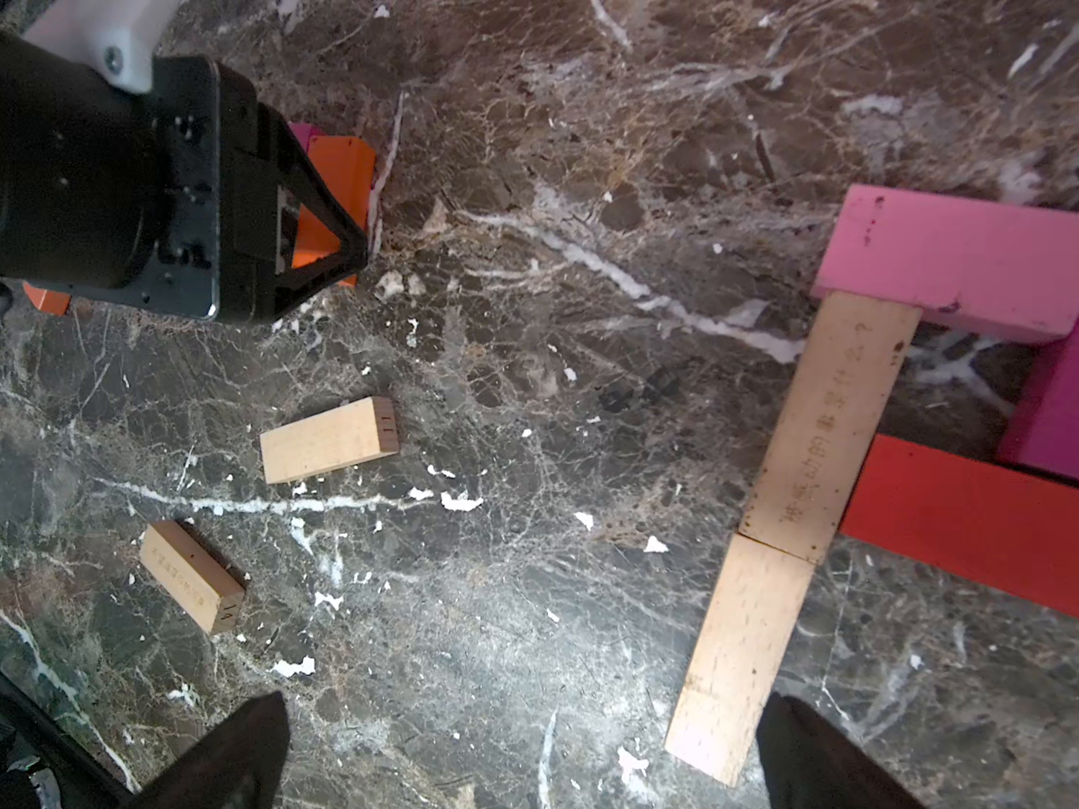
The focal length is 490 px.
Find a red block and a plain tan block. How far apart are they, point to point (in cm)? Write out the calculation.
Red block: pixel (1026, 535), depth ≈ 12.8 cm
Plain tan block: pixel (345, 436), depth ≈ 22.6 cm
Gap across the image ≈ 21.6 cm
Depth gap = 22.6 - 12.8 = 9.8 cm
Distance = sqrt(gap across the image^2 + depth gap^2) = sqrt(21.6^2 + 9.8^2) = 23.7 cm
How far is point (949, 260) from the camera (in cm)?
13.4
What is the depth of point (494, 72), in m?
0.208
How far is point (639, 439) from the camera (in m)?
0.184
